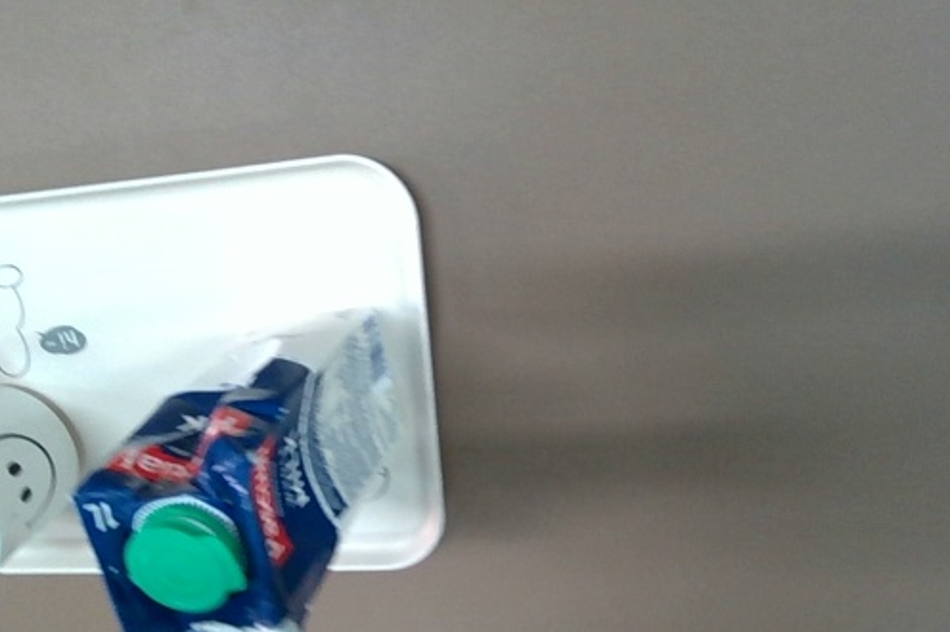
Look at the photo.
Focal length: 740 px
The width across the green cap @ (184,552) works out to 3.3 centimetres.
Seen from the camera, the green cap @ (184,552) lies at a depth of 20.0 centimetres.
